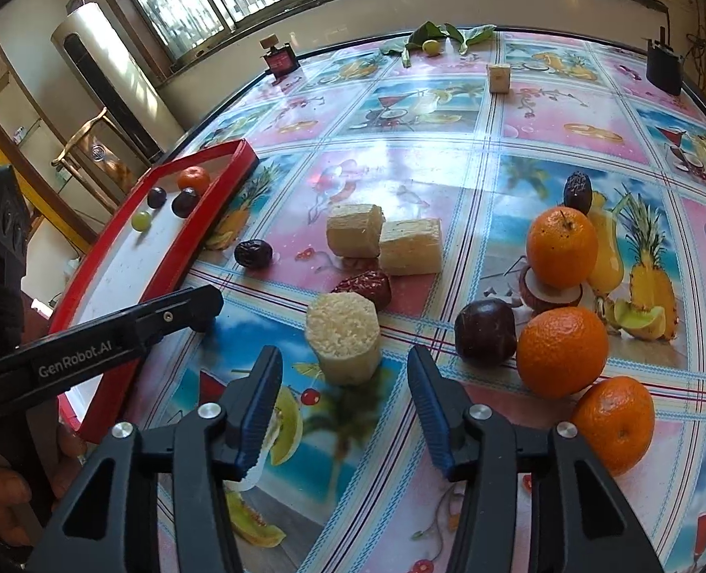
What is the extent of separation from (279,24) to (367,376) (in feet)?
4.86

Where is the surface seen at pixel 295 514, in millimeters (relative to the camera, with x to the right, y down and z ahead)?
(-23, 99, 104)

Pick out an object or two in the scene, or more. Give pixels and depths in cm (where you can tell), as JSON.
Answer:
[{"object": "plum", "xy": [484, 332], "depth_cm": 10.4}, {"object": "red date", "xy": [366, 286]}]

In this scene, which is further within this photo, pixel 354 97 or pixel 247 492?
pixel 354 97

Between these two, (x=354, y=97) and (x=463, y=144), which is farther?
(x=354, y=97)

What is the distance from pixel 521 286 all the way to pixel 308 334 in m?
0.10

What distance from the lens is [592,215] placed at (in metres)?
0.13

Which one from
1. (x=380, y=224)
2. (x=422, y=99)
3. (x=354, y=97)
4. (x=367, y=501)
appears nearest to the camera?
(x=367, y=501)

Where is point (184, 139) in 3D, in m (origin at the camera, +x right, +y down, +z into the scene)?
(-0.294, -0.257, 0.434)

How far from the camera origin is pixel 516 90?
21.4cm

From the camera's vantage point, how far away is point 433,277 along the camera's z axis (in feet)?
0.48

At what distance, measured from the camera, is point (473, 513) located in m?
0.04

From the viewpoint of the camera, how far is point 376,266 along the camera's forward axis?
6.33 inches

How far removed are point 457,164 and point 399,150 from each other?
0.05 meters

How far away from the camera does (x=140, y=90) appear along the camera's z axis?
1.20 metres

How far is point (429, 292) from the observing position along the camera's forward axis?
5.63 inches

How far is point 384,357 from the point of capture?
0.13 metres

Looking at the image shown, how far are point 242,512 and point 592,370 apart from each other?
6.11 inches
